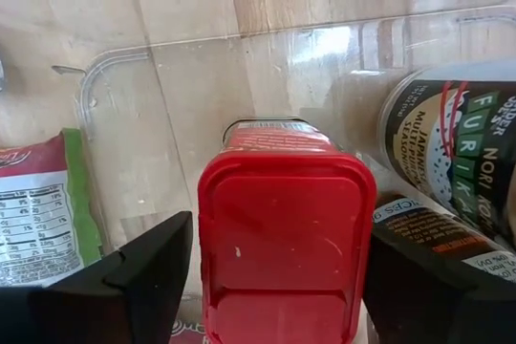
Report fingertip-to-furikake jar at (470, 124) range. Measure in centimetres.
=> The gap from the gripper tips to the furikake jar at (470, 124) is around 6.8 centimetres.
